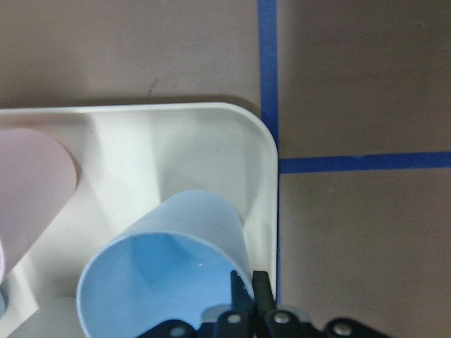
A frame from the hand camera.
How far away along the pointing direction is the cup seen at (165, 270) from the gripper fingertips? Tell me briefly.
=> 3.8cm or so.
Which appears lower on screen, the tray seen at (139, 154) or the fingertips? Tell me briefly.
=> The fingertips are lower in the image.
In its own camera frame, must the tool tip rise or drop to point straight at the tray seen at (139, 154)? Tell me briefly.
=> The answer is up.
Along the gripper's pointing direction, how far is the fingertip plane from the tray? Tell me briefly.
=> Approx. 5.2cm.
